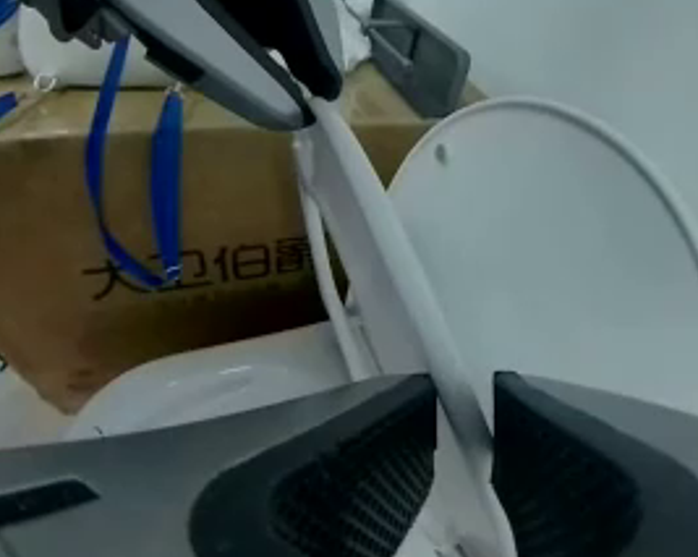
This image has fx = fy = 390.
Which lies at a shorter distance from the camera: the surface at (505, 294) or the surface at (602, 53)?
surface at (505, 294)

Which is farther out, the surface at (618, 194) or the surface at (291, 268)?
surface at (291, 268)

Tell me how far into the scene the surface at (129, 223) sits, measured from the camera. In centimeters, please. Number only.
48.4

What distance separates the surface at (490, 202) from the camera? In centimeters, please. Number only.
28.5

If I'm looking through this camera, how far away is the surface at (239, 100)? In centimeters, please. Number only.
16.7

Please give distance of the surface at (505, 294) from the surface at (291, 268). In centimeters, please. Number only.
42.5

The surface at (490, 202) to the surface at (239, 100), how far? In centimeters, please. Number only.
19.9

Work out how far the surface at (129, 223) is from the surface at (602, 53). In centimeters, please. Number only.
62.0

